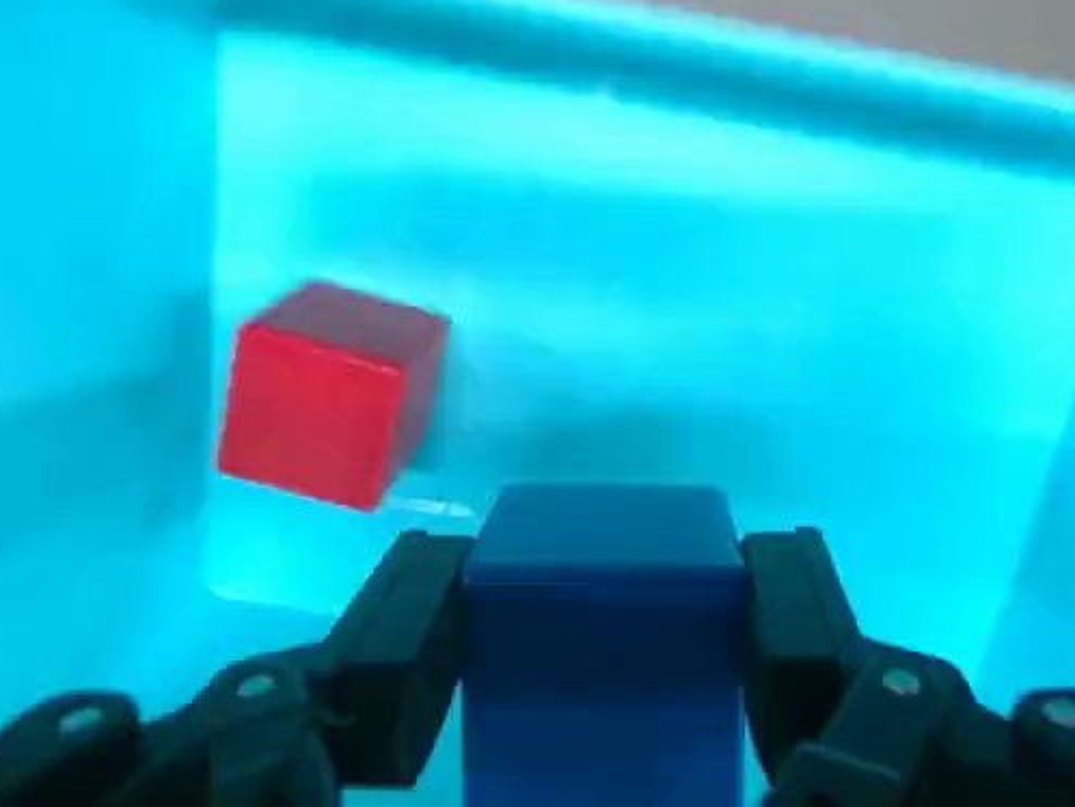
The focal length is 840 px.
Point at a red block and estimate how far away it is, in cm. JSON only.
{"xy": [335, 376], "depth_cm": 23.2}
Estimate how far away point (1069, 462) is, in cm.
28.8
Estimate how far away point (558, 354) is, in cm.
28.5
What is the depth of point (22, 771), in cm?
8.3
